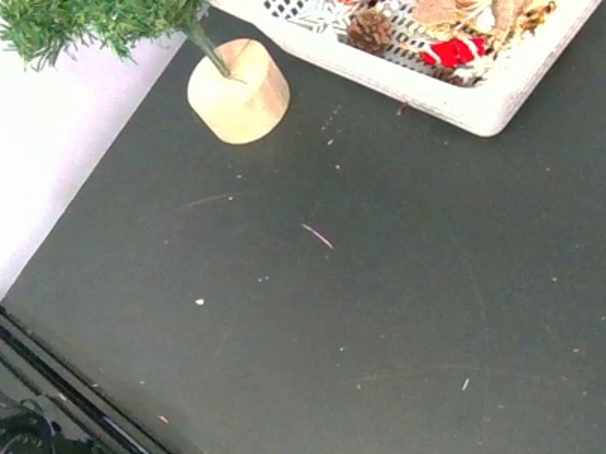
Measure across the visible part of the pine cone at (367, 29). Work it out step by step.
Actual span: about 4.3 cm
Opposite edges: (351, 21), (391, 41)
Span in the image = sqrt((391 - 351)^2 + (41 - 21)^2) = 45 px
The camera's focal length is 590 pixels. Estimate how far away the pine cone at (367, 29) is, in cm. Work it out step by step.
Depth = focal length * actual span / span in the image = 590 * 4.3 / 45 = 56.4 cm
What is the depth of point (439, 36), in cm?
55.2
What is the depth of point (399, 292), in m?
0.496
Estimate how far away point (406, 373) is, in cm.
47.0
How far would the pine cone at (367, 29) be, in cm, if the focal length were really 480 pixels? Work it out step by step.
Depth = focal length * actual span / span in the image = 480 * 4.3 / 45 = 45.9 cm
